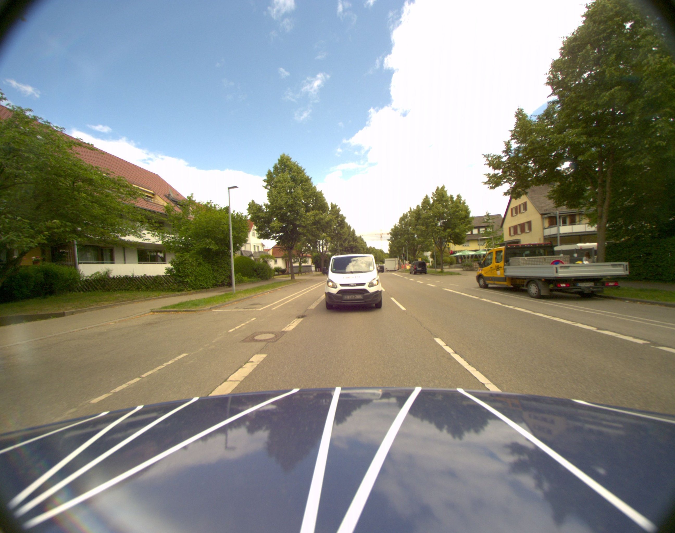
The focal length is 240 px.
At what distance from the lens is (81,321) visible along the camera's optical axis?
7.92 metres

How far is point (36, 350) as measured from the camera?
537 cm

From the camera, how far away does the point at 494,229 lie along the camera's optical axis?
49.3 meters

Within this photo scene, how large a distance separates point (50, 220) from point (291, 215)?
15341 mm

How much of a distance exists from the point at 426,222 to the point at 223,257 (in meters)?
21.5

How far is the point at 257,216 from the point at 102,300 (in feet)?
41.3

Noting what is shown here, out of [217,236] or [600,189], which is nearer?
[600,189]

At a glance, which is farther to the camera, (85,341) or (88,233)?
(88,233)

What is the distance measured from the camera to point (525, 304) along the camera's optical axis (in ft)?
29.2

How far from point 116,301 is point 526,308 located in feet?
55.7

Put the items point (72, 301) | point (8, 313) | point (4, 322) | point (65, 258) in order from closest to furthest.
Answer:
point (4, 322) < point (8, 313) < point (72, 301) < point (65, 258)

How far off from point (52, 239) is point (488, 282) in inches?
703

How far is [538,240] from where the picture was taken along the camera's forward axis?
1121 inches

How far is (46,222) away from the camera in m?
7.37

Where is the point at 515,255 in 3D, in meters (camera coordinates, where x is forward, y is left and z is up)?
(10.70, -7.98, 0.61)

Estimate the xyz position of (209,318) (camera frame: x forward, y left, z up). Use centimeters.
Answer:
(832, 453, -174)

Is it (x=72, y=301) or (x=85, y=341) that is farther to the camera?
(x=72, y=301)

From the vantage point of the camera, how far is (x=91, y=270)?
1539cm

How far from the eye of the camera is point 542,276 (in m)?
8.55

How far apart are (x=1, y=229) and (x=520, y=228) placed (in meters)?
43.3

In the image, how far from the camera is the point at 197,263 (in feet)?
48.2

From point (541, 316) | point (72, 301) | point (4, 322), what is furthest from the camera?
point (72, 301)

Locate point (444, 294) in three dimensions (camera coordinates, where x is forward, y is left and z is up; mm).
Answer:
(12411, -5558, -1309)
